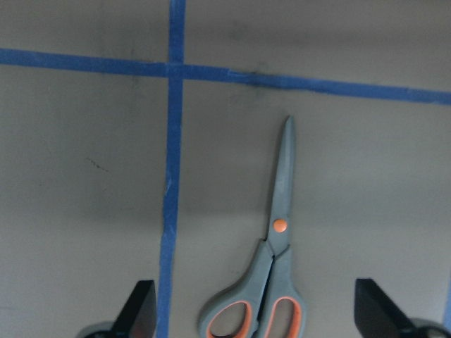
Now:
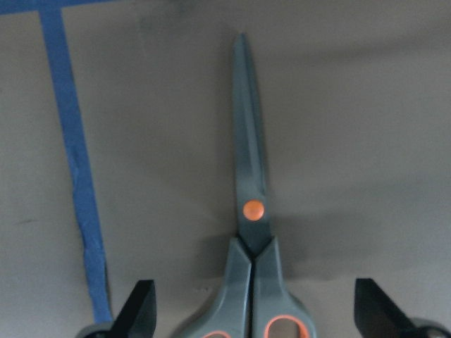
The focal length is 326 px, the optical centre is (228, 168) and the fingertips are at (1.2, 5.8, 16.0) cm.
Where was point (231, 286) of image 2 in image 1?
[256, 273]
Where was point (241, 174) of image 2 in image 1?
[276, 201]
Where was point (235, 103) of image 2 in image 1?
[281, 157]
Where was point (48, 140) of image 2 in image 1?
[157, 158]
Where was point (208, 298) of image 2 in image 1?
[238, 279]
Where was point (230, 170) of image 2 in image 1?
[269, 197]
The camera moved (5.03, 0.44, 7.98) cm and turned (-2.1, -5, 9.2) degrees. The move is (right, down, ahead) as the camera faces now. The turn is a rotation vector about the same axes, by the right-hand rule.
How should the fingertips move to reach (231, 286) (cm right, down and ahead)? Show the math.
Match in image 1: (256, 273)
Lens distortion: small
Without the rotation = (256, 273) rotated by (2.1, 5, -9.2) degrees = (300, 253)
Parallax in x = 300 - 231 = 69 px
Pixels from centre = 300 - 228 = 72 px
Depth = (focal length × move right - pixels from centre × move ahead) / parallax = (326 × 5.03 - 72 × 7.98) / 69 = (1639.78 - 574.56) / 69 = 1065.22 / 69 = 15.4 cm
Right of the camera = (x - centre x) × depth / focal length = (231 - 228) × 15.4 / 326 = 0.1 cm
Down from the camera = (y - centre y) × depth / focal length = (286 - 168) × 15.4 / 326 = 5.6 cm
Offset = (right, down, depth) - fingertips = (0.1, 5.6, 15.4) - (1.2, 5.8, 16.0) = (-1.1, -0.2, -0.6) cm
Would the fingertips close on that exact spot? yes
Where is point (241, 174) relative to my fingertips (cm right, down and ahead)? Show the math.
Match in image 1: (276, 201)
Lens distortion: small
Without the rotation = (276, 201) rotated by (2.1, 5, -9.2) degrees = (309, 179)
Parallax in x = 309 - 241 = 68 px
Pixels from centre = 309 - 228 = 81 px
Depth = (focal length × move right - pixels from centre × move ahead) / parallax = (326 × 5.03 - 81 × 7.98) / 68 = (1639.78 - 646.38) / 68 = 993.4 / 68 = 14.6 cm
Right of the camera = (x - centre x) × depth / focal length = (241 - 228) × 14.6 / 326 = 0.6 cm
Down from the camera = (y - centre y) × depth / focal length = (174 - 168) × 14.6 / 326 = 0.3 cm
Offset = (right, down, depth) - fingertips = (0.6, 0.3, 14.6) - (1.2, 5.8, 16.0) = (-0.6, -5.5, -1.4) cm
Would the fingertips close on that exact spot? no
